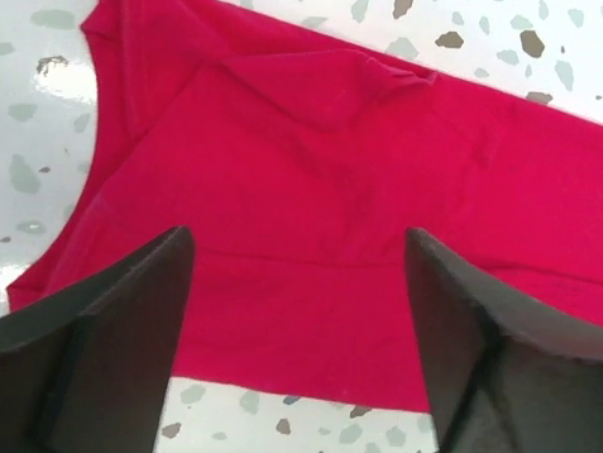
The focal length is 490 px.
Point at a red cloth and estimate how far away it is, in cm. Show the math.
Pixel: (297, 146)
Edge pixels: (326, 397), (439, 75)
Size in the image = √((439 − 326)² + (397 − 75)²) = 341 px
Real size ≈ 21.3 cm
Depth = focal length × real size / size in the image = 490 × 21.3 / 341 = 30.6 cm
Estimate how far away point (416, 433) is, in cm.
32.4
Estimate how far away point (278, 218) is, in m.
0.29
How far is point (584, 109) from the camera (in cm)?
34.6
